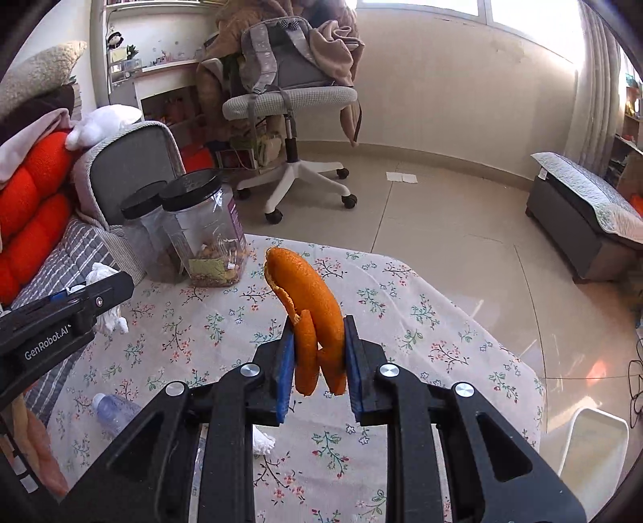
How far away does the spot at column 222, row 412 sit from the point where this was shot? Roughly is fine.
54 mm
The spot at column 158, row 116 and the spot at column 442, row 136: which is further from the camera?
The spot at column 442, row 136
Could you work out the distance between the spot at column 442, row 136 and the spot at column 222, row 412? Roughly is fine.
1648 mm
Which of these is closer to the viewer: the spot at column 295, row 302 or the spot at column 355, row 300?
The spot at column 295, row 302
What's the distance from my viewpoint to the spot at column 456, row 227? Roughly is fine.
880 mm
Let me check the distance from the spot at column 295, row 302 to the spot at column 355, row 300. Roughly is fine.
224 mm
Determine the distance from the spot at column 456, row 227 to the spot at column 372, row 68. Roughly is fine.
1079 mm
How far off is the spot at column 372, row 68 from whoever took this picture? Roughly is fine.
1125 mm
